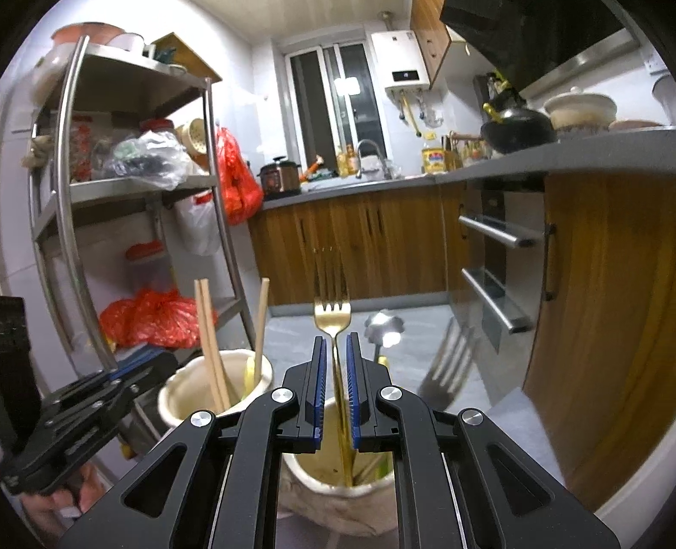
Prompt: Camera distance of the surface at (496, 332)? Answer in a sentence.
Response: It's roughly 71.4 centimeters from the lens.

Prompt: Find the depth of the gold fork at (333, 315). Tell me briefly.
Response: 17.8 centimeters from the camera.

Prompt: Let me know the depth of the surface at (294, 198). Tell me briefly.
Response: Approximately 151.5 centimeters.

